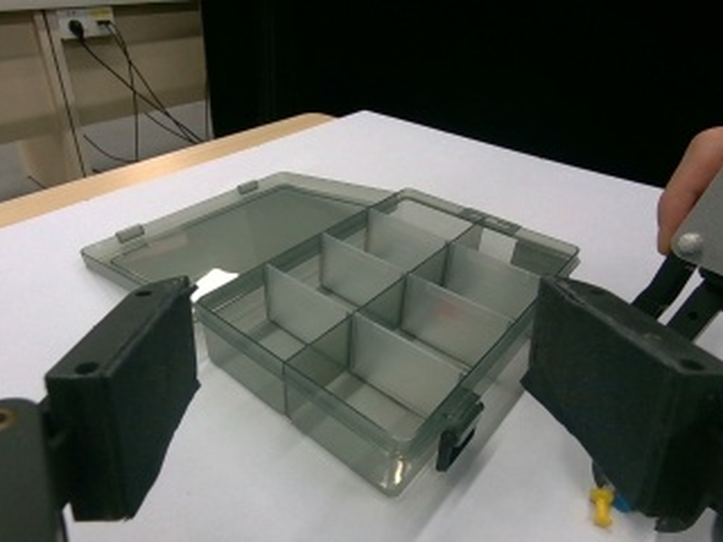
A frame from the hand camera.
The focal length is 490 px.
How far away from the viewer does the spot at (141,50) sit in centimetres? Roughly is fine. -> approx. 158 centimetres
Please tell me the depth of the spot at (640,287) as seen from the camera. [centimetres] Roughly is fine. -> approx. 36 centimetres
What's the z-distance of the spot at (84,482) from the camera in centimetres? Roughly is fine. -> approx. 7 centimetres
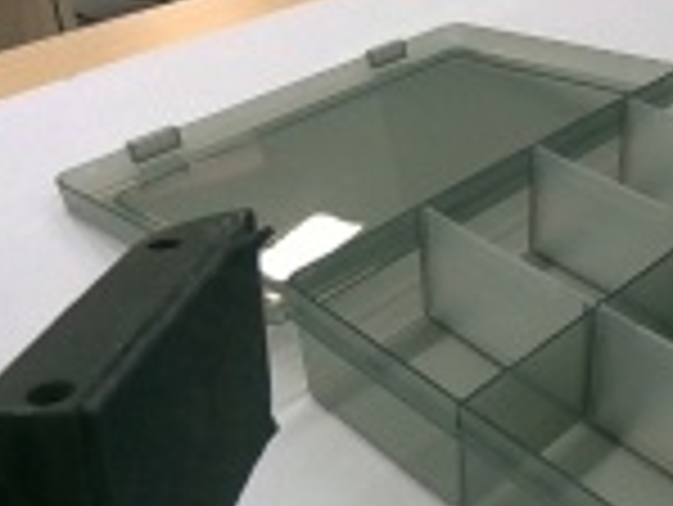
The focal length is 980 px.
How far away from the viewer does the spot at (277,503) sit in centimetres? Roughly is fine. -> approx. 25 centimetres
Please tell me the depth of the spot at (92,435) as seen from the camera. [centimetres] Roughly is fine. -> approx. 7 centimetres
What's the z-distance of the spot at (544,313) from the camera in centimetres? Roughly is fine. -> approx. 26 centimetres
